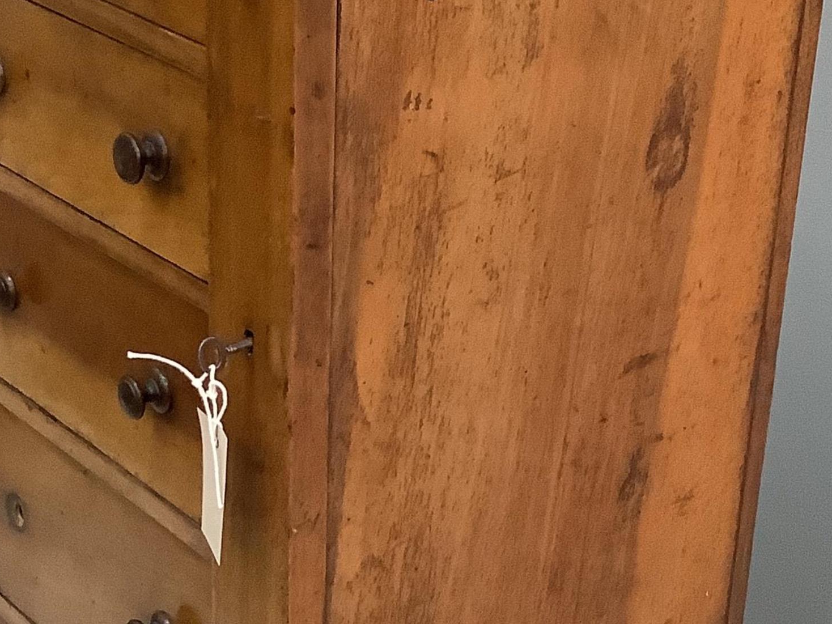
The white paper tag at <208, 444>, length end to end? Use m.
0.11
How much distance separates the camera from the white paper tag at <208, 444>? Use m.
1.53
